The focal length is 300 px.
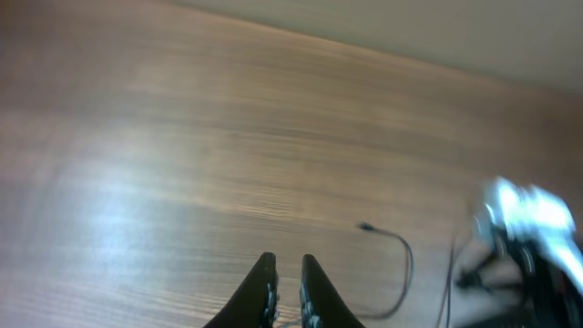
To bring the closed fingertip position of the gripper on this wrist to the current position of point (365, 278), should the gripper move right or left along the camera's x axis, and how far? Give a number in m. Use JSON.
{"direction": "right", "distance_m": 0.114}

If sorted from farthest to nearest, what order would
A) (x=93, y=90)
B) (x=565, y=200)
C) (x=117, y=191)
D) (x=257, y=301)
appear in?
(x=565, y=200)
(x=93, y=90)
(x=117, y=191)
(x=257, y=301)

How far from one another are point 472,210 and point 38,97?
75.2 cm

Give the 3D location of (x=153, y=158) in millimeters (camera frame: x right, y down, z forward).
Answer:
(-216, -11, 459)

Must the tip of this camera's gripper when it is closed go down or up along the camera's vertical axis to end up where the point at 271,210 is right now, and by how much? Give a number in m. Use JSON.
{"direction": "down", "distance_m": 0.038}

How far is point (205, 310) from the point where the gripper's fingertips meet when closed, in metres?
0.36

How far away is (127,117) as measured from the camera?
47.5 cm

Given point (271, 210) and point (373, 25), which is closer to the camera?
point (271, 210)

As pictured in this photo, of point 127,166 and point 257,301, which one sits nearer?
point 257,301

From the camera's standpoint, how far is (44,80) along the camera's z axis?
18.62 inches

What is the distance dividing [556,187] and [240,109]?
2.080 feet

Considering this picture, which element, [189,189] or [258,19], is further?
[258,19]

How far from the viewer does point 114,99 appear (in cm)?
48.2

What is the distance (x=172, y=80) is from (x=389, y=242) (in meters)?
0.46

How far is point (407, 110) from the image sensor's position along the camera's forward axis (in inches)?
22.86

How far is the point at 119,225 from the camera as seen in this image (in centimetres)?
41.6

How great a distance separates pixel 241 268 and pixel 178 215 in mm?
121

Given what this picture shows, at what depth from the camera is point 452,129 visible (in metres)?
0.58

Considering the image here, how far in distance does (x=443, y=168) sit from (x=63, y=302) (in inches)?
24.53

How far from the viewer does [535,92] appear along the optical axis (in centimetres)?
66.6

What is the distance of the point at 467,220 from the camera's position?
1.698 feet

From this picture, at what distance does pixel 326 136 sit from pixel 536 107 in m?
0.50

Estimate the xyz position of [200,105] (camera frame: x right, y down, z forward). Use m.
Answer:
(-0.156, -0.102, 0.506)

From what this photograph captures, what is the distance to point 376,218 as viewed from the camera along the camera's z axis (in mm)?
489

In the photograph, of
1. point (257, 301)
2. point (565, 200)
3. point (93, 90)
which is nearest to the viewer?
point (257, 301)

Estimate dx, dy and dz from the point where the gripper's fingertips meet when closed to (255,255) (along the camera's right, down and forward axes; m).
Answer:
(-0.053, 0.100, 0.340)

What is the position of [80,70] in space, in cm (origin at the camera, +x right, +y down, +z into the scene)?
(-35.5, -15.8, 49.0)
